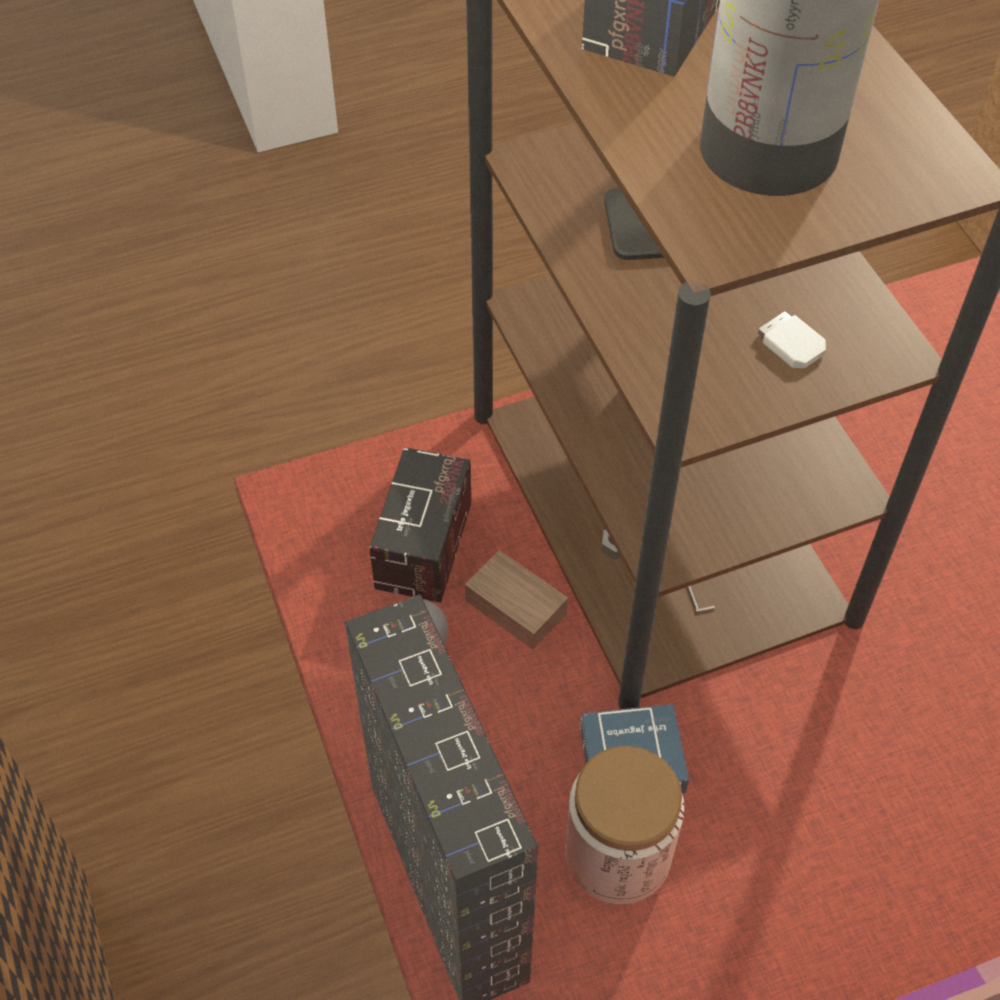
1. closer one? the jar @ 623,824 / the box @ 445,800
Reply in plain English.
That's the box.
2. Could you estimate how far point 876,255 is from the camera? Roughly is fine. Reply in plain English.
It's 266 cm away.
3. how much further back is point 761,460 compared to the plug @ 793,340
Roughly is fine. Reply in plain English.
Estimated 16 cm.
